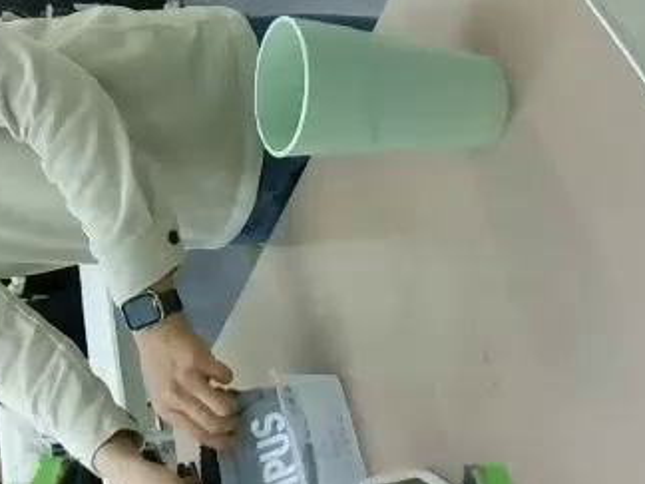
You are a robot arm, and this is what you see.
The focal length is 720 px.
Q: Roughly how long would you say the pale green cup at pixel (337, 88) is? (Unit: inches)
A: ~6.8 in
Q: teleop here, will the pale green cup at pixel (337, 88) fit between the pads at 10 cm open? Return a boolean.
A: True
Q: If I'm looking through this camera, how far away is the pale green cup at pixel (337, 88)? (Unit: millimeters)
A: ~408 mm
